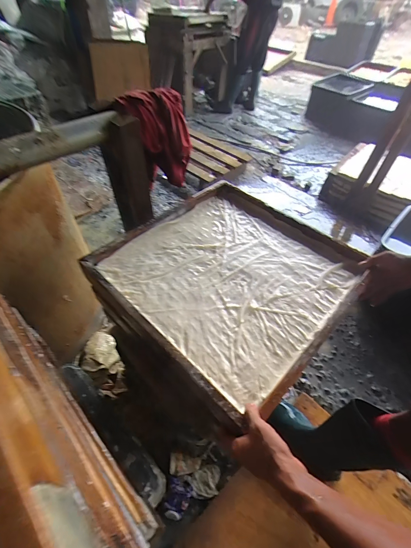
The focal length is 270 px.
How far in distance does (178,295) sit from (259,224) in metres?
0.341

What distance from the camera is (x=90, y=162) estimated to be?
2.059 metres

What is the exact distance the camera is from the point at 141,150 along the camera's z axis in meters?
0.726

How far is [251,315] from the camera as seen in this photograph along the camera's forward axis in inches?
22.45

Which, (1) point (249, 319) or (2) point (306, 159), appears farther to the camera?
(2) point (306, 159)

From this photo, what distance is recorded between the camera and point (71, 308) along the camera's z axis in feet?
3.014

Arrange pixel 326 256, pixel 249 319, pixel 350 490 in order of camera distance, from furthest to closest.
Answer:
pixel 350 490, pixel 326 256, pixel 249 319

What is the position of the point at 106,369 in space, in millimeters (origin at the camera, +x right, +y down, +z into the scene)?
(-361, 348, 973)

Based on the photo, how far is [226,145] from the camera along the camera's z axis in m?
2.636

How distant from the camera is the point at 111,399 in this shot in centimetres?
93.3

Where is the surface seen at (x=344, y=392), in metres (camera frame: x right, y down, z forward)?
(0.527, 0.450, 1.017)

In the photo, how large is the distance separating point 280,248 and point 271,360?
31.3 centimetres

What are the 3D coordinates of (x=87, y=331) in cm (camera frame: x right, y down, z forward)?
(-46.5, 22.5, 105.1)

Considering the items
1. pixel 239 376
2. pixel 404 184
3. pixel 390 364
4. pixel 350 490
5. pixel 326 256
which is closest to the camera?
pixel 239 376

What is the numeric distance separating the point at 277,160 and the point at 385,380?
199.5 centimetres

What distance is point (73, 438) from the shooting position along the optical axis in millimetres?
303

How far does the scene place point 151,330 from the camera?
1.684ft

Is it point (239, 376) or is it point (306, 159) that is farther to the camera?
point (306, 159)

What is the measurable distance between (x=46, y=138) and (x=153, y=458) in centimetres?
93.6

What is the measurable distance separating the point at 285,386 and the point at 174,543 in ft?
2.226

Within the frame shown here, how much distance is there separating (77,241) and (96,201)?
941 millimetres

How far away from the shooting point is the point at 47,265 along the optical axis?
0.773 m

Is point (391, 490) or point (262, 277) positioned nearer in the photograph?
point (262, 277)
